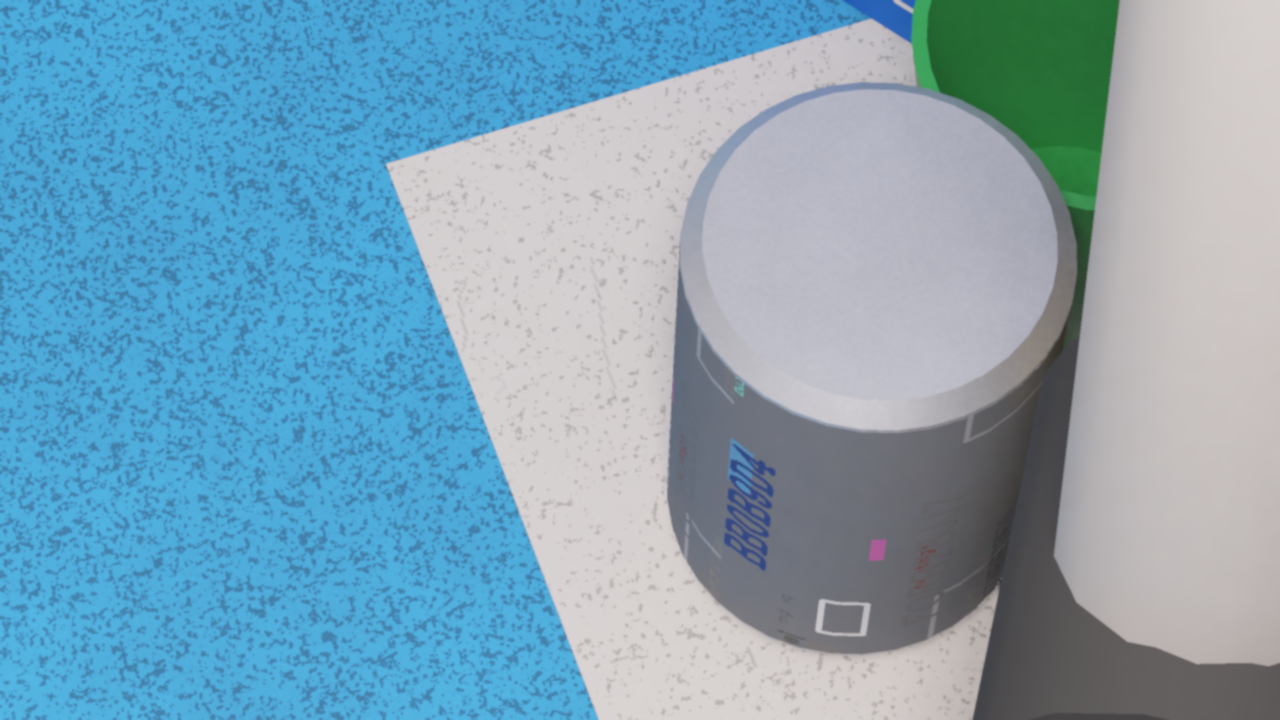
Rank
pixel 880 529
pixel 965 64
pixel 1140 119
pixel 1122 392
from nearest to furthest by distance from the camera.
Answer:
1. pixel 1140 119
2. pixel 1122 392
3. pixel 880 529
4. pixel 965 64

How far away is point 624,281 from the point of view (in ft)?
3.12

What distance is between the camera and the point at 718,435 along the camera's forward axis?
2.785 feet

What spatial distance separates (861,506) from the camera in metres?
0.84

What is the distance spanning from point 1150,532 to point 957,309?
0.16 m

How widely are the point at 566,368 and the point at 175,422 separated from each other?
0.08m

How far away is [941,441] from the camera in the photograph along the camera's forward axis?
2.702 feet

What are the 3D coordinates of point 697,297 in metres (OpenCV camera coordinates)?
(0.011, -0.012, 0.826)

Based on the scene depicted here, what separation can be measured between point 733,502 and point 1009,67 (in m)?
0.13

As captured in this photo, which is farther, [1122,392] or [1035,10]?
[1035,10]

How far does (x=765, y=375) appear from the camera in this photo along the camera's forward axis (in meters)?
0.82

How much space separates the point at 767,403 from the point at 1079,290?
0.10 meters

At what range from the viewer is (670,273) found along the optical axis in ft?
3.12

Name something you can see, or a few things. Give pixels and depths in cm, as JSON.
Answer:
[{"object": "can", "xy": [861, 362], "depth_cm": 81.7}]

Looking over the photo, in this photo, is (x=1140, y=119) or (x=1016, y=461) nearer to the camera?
(x=1140, y=119)

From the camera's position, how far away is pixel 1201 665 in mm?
695

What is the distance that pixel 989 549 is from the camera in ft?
2.91

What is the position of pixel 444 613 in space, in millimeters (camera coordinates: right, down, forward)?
(-40, 52, 914)
